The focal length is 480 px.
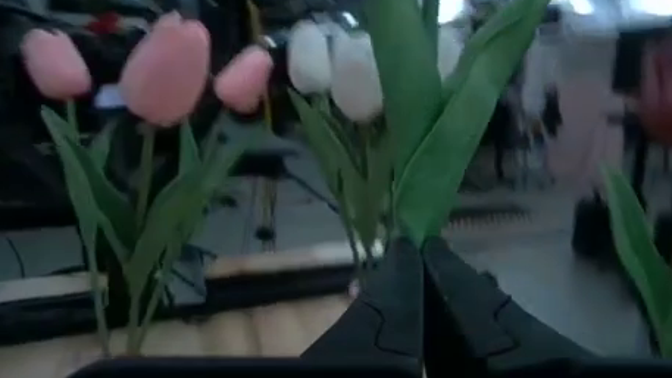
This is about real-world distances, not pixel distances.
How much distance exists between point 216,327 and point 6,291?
0.294 metres

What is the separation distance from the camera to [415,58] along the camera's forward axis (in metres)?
0.115

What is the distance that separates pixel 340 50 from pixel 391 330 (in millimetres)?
219

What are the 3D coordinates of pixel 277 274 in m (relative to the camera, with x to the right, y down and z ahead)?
(-0.083, 0.123, 0.704)

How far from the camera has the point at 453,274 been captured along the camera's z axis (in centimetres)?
8.3

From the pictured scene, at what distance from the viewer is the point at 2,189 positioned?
365 mm

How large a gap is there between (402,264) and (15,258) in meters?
0.908

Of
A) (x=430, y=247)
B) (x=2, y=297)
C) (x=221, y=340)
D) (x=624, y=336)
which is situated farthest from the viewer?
(x=624, y=336)

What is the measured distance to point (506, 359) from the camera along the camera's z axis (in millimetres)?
56

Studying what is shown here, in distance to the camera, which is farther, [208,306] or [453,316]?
[208,306]

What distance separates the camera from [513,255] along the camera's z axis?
3023 mm

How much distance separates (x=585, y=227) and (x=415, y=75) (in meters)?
3.279

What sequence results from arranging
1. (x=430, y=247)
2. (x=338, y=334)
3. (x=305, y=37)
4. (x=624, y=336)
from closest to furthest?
(x=338, y=334) < (x=430, y=247) < (x=305, y=37) < (x=624, y=336)

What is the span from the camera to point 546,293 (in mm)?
2480

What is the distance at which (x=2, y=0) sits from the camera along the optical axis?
1.257 ft

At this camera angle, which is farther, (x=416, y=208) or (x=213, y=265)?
(x=213, y=265)

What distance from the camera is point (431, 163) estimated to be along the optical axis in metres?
0.111

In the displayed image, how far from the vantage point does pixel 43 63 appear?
0.368 metres

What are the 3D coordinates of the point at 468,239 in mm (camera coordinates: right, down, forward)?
(934, 351, 3296)

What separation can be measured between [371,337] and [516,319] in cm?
2.1

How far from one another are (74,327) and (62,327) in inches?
0.46

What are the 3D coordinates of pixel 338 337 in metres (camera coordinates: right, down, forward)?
(0.001, 0.019, 0.063)

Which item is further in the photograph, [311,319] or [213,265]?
[213,265]
